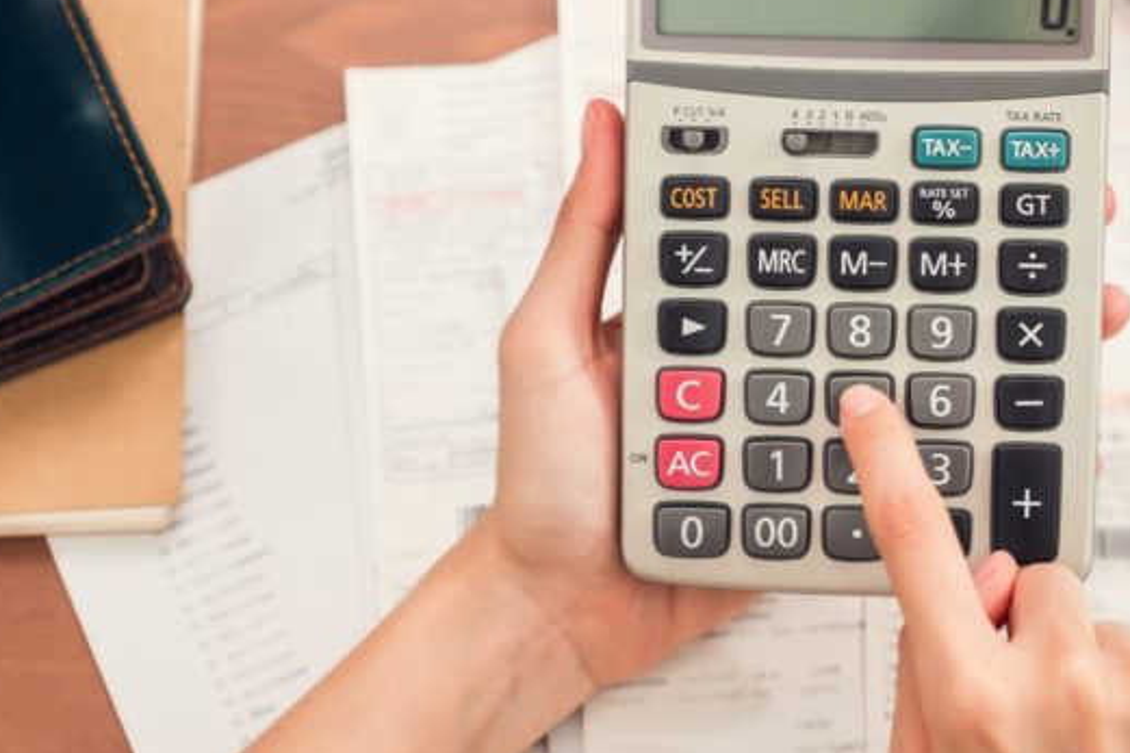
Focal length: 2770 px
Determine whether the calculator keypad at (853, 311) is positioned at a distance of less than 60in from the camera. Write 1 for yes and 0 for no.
1

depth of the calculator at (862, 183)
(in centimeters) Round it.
62cm

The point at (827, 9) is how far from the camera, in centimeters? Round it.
63cm

